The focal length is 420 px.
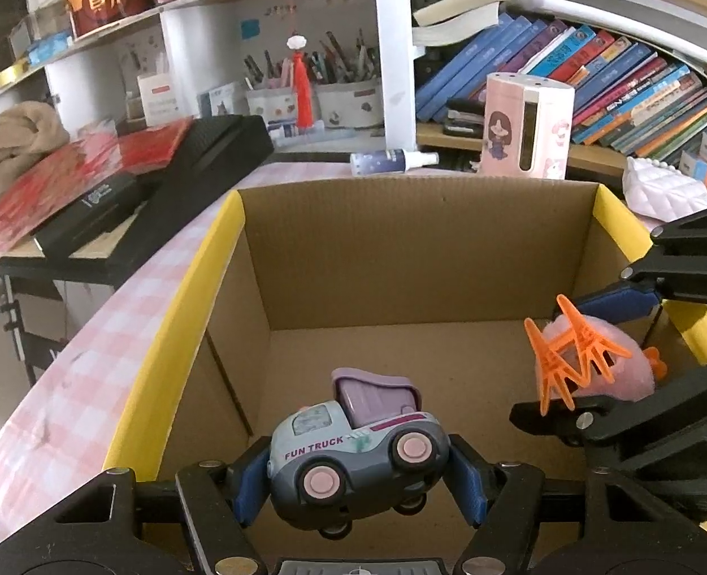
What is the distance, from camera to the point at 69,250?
441 millimetres

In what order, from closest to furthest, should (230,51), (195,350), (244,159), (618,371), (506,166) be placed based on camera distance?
1. (618,371)
2. (195,350)
3. (506,166)
4. (244,159)
5. (230,51)

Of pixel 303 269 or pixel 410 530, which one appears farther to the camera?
pixel 303 269

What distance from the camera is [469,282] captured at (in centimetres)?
28.1

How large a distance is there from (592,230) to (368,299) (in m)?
0.16

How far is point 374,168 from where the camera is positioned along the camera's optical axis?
531mm

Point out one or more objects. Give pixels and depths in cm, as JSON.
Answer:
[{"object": "large cardboard box", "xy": [406, 269], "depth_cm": 27.6}, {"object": "pink-checked tablecloth", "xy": [95, 359], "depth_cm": 30.5}]

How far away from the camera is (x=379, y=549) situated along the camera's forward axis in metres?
0.18

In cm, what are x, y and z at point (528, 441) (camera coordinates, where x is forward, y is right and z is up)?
(21.8, 10.2, -8.7)

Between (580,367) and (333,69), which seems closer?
(580,367)

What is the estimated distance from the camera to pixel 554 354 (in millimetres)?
148

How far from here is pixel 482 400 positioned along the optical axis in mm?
247

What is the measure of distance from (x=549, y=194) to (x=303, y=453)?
8.54 inches

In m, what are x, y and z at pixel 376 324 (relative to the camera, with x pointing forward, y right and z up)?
(0.305, 0.016, -0.027)

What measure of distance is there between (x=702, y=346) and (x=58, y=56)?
1.12 metres

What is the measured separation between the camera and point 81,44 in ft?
2.08

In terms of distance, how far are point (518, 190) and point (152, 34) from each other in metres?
1.01

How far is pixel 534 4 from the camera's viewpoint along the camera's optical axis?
0.43 meters
